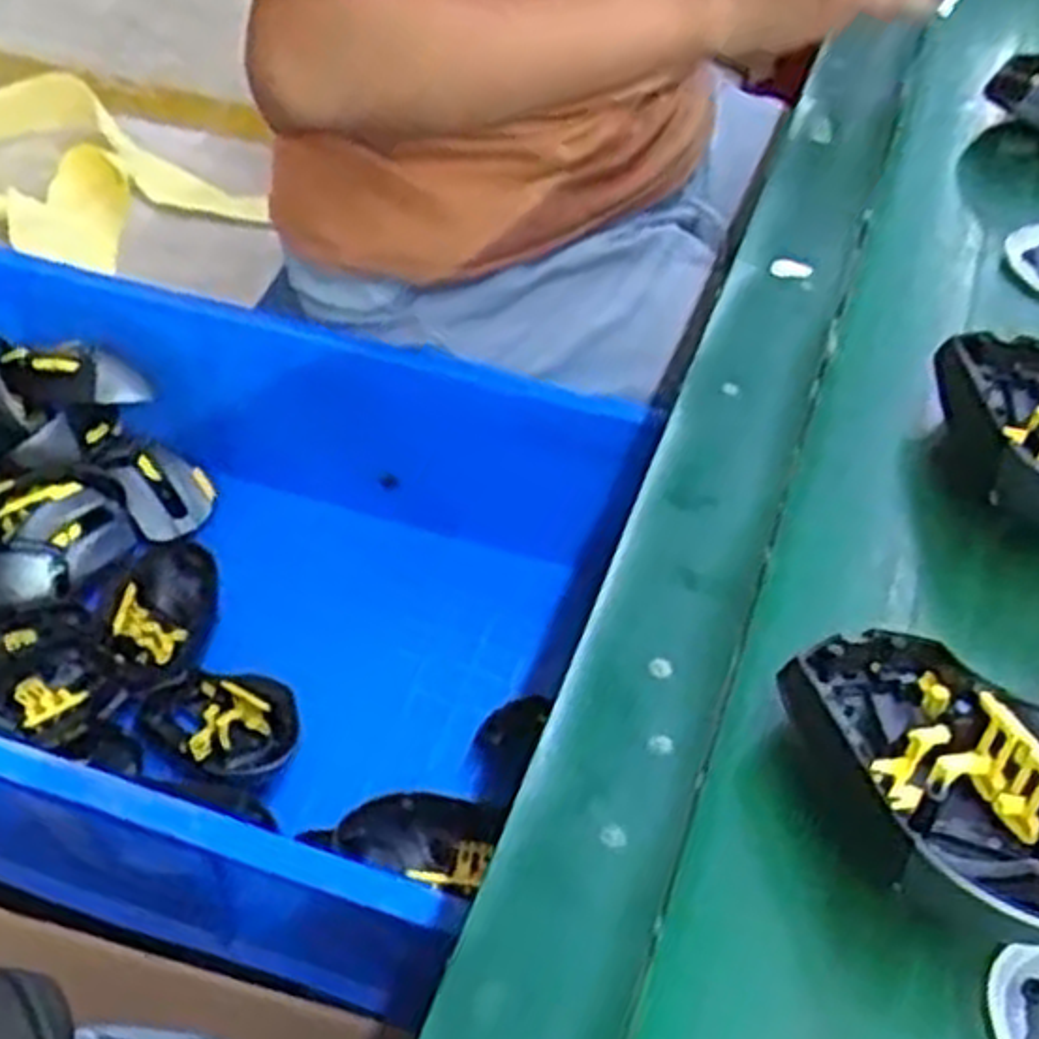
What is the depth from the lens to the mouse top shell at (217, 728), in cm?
81.4
